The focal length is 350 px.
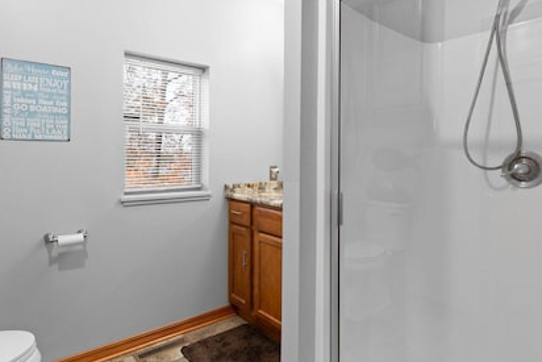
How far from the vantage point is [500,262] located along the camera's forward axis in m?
1.50

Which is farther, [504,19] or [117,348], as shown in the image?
[117,348]

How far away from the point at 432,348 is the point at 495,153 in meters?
0.84

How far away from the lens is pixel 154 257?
230 cm

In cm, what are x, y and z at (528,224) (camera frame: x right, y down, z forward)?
(99, 16, 142)

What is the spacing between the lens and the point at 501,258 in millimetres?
1498

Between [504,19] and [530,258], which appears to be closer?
[504,19]

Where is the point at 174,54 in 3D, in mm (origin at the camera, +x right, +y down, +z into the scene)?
(-647, -844, 2254)

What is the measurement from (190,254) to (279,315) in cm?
73

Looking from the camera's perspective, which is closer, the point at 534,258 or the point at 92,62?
the point at 534,258

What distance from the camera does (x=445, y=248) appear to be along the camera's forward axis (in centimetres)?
158

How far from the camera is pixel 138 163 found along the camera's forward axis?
228 cm

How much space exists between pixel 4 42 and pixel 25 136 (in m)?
0.48

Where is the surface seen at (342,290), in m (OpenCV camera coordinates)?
(0.27, 0.41, 1.41)

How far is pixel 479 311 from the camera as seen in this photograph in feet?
5.06

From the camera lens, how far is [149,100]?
2.28m

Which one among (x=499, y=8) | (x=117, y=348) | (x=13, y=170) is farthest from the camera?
(x=117, y=348)

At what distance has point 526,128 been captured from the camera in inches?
52.7

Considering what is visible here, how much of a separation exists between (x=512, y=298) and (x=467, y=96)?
82 cm

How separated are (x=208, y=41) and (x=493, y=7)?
1.76 metres

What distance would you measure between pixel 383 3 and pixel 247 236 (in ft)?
5.45

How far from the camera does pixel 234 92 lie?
2.58m

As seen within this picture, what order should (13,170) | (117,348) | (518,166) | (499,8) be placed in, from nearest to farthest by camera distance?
(499,8), (518,166), (13,170), (117,348)
